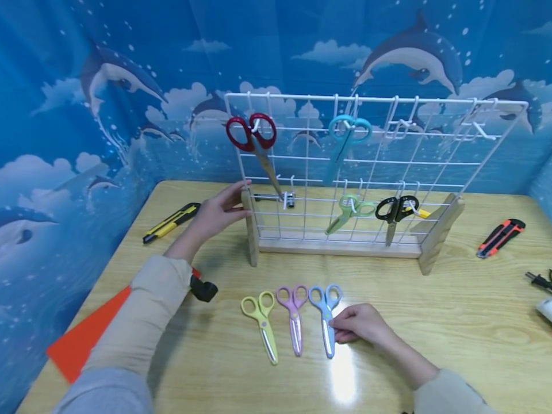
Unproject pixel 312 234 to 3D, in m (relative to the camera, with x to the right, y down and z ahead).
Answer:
(0.078, 0.066, 0.578)

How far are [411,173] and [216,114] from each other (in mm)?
492

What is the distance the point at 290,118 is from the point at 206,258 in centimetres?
38.0

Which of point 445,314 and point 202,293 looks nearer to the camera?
point 202,293

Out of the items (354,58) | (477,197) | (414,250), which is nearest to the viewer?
(354,58)

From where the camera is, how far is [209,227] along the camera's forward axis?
1.454 feet

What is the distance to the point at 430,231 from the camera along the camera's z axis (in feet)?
1.683

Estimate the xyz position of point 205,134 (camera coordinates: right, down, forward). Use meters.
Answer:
(-0.163, -0.187, 0.649)

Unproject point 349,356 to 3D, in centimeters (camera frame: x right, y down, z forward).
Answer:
(12.3, 27.9, 44.9)

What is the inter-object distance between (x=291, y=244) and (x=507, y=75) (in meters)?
0.547

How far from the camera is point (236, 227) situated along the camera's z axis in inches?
25.43

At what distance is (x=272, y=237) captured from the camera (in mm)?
590

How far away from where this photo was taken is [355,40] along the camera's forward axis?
454 mm

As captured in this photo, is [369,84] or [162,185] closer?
[369,84]

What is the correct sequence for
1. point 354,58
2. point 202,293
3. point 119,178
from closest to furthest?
1. point 202,293
2. point 354,58
3. point 119,178

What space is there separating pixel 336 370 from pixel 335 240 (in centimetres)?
25.9

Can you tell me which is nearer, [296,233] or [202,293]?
[202,293]

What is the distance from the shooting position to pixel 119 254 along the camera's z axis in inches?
24.60

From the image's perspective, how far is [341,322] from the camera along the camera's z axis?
18.16 inches

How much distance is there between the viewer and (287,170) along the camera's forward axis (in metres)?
0.712

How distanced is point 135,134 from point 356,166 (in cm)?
53.7

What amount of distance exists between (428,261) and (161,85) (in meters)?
0.670

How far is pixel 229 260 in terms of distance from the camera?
594 millimetres
